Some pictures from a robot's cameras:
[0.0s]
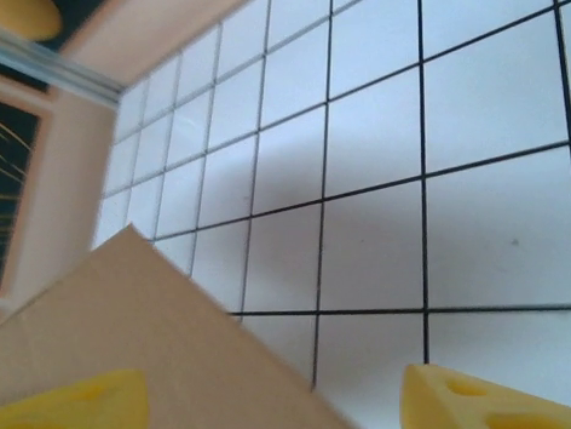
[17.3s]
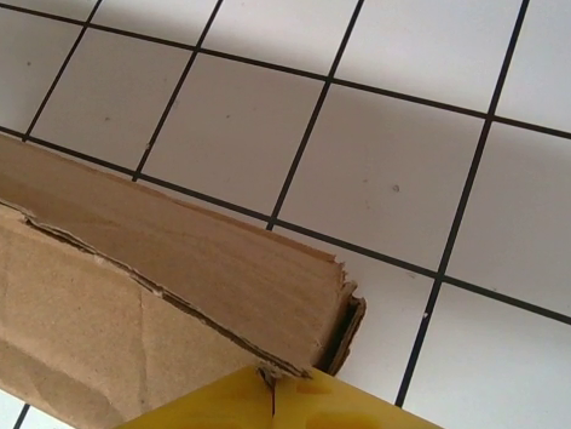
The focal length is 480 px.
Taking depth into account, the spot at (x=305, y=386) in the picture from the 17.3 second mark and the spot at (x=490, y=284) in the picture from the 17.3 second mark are 20.6 cm apart.
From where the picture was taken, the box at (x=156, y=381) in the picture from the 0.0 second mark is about 22.8 cm away.
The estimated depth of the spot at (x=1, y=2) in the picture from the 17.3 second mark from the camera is 38.7 cm.
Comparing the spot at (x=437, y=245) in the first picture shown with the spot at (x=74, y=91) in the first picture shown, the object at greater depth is the spot at (x=74, y=91) in the first picture shown.
